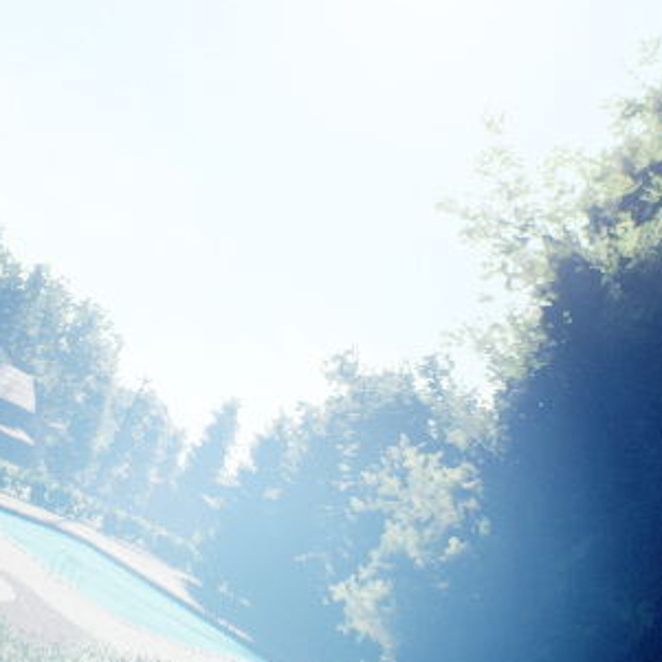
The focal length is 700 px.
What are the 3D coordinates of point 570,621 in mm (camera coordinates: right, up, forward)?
(6407, -8072, 20159)

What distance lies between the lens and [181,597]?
3194 cm

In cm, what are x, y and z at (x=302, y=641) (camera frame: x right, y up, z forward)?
(-164, -1711, 3752)

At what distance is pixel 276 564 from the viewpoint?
40700mm

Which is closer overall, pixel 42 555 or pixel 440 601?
pixel 440 601

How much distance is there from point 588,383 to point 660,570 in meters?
5.71

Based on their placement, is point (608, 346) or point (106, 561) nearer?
point (608, 346)

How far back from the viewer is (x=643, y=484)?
67.5 feet

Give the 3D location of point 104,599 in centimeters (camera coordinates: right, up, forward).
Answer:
(-1206, -1441, 3495)

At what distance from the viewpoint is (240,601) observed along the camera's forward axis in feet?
143

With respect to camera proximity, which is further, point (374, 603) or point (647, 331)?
point (374, 603)

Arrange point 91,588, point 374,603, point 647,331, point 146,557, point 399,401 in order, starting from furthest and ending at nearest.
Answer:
1. point 399,401
2. point 146,557
3. point 91,588
4. point 374,603
5. point 647,331

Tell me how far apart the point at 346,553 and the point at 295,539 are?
3.53 metres

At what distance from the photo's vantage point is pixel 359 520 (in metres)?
38.1

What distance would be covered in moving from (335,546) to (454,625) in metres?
18.4

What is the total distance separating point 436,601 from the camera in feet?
69.0

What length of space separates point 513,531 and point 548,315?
6.88 m

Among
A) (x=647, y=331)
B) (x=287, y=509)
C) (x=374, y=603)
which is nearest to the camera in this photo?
(x=647, y=331)

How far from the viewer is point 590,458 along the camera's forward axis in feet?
70.7

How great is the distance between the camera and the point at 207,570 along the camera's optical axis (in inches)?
1676

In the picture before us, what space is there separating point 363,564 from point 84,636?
75.0ft

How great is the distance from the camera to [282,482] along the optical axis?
4080 centimetres

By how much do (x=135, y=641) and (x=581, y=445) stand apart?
541 inches
